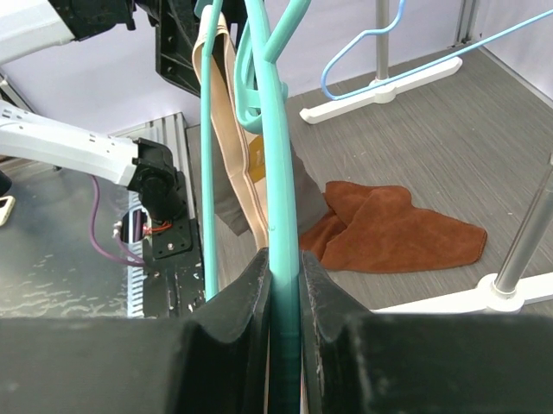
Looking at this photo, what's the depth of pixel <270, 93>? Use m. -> 0.136 metres
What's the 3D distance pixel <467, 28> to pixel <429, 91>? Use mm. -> 253 millimetres
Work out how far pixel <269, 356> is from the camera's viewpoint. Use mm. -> 102 millimetres
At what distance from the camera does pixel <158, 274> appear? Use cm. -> 62.8 centimetres
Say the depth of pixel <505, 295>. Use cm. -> 45.6 centimetres
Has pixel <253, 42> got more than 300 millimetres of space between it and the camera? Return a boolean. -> false
